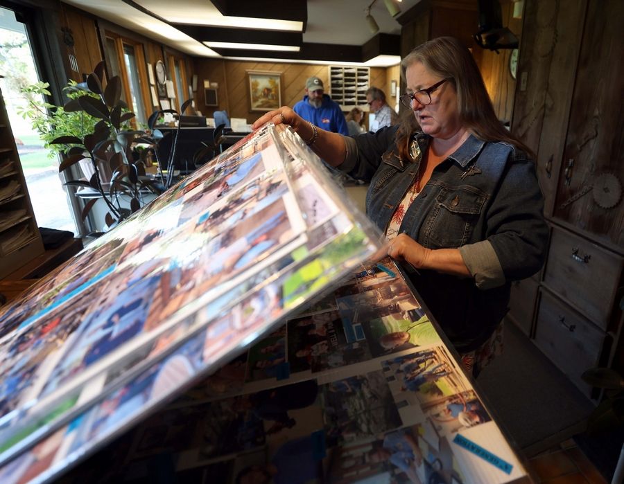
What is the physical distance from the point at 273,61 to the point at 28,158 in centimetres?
624

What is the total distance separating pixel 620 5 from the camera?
1523 millimetres

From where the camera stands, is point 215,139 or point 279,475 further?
point 215,139

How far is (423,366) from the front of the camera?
55cm

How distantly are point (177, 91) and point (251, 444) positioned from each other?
747 centimetres

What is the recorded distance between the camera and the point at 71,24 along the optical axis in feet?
10.5

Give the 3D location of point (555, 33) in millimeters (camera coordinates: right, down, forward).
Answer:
(1283, -1101, 1917)

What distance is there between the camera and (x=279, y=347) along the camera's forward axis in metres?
0.63

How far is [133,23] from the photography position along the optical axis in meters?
4.10

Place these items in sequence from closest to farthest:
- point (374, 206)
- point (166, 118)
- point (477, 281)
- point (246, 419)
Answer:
point (246, 419), point (477, 281), point (374, 206), point (166, 118)

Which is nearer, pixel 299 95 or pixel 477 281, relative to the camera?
pixel 477 281

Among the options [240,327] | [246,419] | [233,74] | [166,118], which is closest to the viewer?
[240,327]

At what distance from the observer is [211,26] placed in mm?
4938

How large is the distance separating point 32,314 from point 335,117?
3884mm

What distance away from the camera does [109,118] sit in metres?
1.41

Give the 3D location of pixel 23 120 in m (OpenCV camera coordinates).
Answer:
(-2.01, -0.85, 2.54)

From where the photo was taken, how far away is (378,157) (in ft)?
4.06

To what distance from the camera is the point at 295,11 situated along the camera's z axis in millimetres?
4219

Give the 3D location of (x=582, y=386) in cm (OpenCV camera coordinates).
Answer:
(142, 76, 191)

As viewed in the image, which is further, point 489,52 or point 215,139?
point 489,52

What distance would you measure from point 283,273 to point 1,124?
1.84 meters

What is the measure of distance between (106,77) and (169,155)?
4.57ft

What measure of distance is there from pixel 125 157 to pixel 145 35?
4229mm
